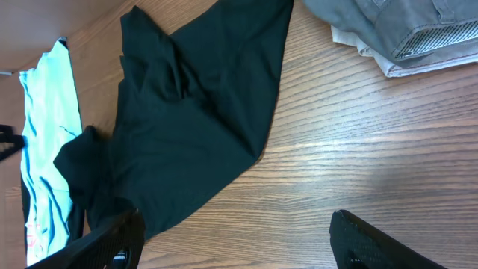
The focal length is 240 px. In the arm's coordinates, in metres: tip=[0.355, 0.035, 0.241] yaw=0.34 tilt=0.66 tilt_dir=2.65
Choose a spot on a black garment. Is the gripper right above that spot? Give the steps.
Black garment: at (198, 93)
Where the gripper would land: (325, 168)
Offset right in the picture ≈ -0.204 m
Offset up in the picture ≈ 0.117 m
Picture right, in the arm's axes = (cos(yaw), sin(yaw)) = (cos(0.34), sin(0.34)) = (0.943, 0.333)
Picture up, in the arm's axes = (-sin(yaw), cos(yaw)) = (-0.333, 0.943)
Move = offset right × picture right + offset up × picture up = -0.204 × (0.943, 0.333) + 0.117 × (-0.333, 0.943) = (-0.231, 0.042) m
New position = tip + move = (0.355, 0.035) + (-0.231, 0.042) = (0.124, 0.077) m
Length of the move = √((-0.231)² + 0.042²) = 0.235 m
Lined up (within 0.02 m)? 0.235 ≥ 0.02, so no
